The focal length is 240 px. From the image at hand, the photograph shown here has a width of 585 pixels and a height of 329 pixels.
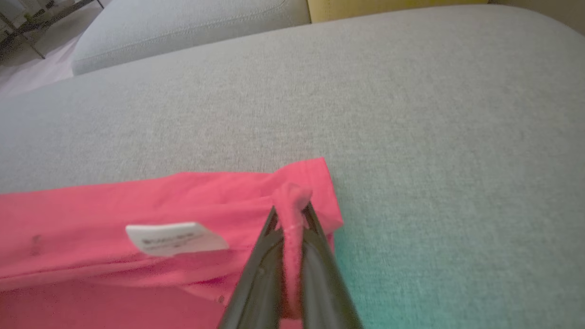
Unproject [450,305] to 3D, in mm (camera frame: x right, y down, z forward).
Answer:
(80, 71, 112)

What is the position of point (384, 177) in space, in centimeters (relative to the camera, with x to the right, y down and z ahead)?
(6.1, 0.9, 15.6)

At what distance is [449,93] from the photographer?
0.193 m

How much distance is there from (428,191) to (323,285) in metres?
0.117

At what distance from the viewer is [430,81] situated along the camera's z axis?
8.04 inches

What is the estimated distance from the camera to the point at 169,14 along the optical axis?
1.617 ft

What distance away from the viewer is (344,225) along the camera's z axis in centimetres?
14.1

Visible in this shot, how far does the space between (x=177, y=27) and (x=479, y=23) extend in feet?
1.649

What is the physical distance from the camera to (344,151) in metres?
0.172

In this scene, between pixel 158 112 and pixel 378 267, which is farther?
pixel 158 112

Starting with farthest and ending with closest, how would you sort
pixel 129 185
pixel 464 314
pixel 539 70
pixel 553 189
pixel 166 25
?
1. pixel 166 25
2. pixel 539 70
3. pixel 129 185
4. pixel 553 189
5. pixel 464 314

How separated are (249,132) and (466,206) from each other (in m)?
0.159

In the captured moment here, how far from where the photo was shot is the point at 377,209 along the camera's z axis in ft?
0.473

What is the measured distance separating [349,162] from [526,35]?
25.0 centimetres

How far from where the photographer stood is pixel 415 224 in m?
0.136

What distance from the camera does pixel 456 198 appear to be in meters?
0.141

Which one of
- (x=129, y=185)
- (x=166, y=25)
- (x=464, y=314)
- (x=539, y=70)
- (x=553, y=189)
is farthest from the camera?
(x=166, y=25)

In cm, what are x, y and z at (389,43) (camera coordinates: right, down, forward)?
(10.1, -12.6, 25.2)

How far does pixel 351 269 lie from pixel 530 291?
9.0 centimetres

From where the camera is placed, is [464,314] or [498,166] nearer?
[464,314]

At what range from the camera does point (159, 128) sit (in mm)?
218

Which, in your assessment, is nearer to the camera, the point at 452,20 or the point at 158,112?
the point at 158,112

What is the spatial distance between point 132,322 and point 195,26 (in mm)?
514
